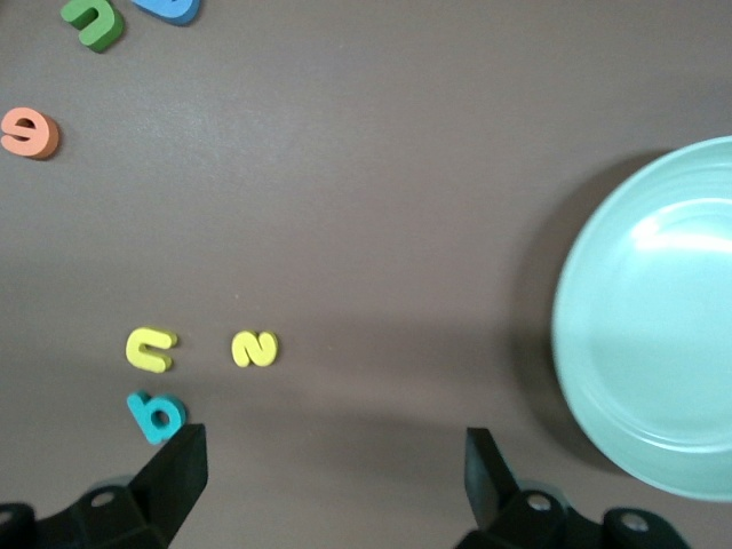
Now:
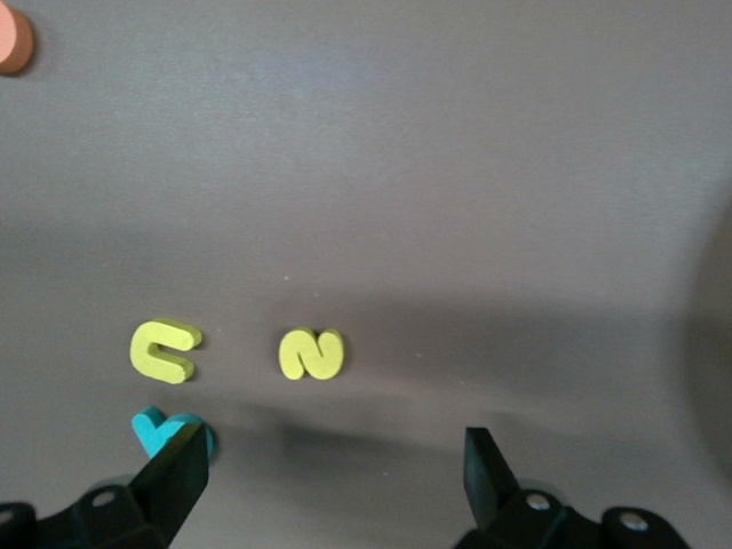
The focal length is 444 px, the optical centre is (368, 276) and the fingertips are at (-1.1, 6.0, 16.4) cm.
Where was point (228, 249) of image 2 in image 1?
[195, 277]
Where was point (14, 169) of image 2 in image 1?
[41, 223]
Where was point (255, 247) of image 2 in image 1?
[215, 275]
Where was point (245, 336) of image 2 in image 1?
[208, 337]
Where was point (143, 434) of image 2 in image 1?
[135, 410]
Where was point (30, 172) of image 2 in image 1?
[53, 225]
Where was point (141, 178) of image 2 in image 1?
[133, 229]
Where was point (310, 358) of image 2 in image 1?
[253, 351]
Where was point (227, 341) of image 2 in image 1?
[194, 341]
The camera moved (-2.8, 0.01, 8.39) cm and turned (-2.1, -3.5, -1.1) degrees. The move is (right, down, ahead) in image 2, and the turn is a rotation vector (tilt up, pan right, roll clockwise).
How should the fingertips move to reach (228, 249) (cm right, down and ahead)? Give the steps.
Same point in image 1: (195, 277)
Lens distortion: small
Without the rotation = (195, 277) rotated by (2.1, 3.5, 1.1) degrees = (226, 258)
Disparity in y = 258 - 249 = 9 px, too small to triangulate
Estimated depth ~ 17.7 cm
Right of the camera = (x - centre x) * depth / focal length = (228 - 368) * 17.7 / 444 = -5.6 cm
Down from the camera = (y - centre y) * depth / focal length = (249 - 276) * 17.7 / 444 = -1.1 cm
Offset = (right, down, depth) - fingertips = (-5.6, -1.1, 17.7) - (-1.1, 6.0, 16.4) = (-4.5, -7.1, 1.3) cm
If I closed now, would that point be between the fingertips? no
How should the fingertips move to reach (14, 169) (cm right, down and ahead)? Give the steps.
Same point in image 1: (41, 223)
Lens distortion: small
Without the rotation = (41, 223) rotated by (2.1, 3.5, 1.1) degrees = (81, 203)
Disparity in x = 81 - 14 = 67 px
Pixels from centre = 81 - 368 = -287 px
Depth = (focal length * move right - pixels from centre * move ahead) / disparity = (444 * (-2.8) - (-287) * 8.39) / 67 = (-1243.2 - (-2407.93)) / 67 = 1164.73 / 67 = 17.4 cm
Right of the camera ~ -14.1 cm
Down from the camera ~ -4.3 cm
Offset = (right, down, depth) - fingertips = (-14.1, -4.3, 17.4) - (-1.1, 6.0, 16.4) = (-13.0, -10.3, 1.0) cm
If I closed now, would that point be between the fingertips? no
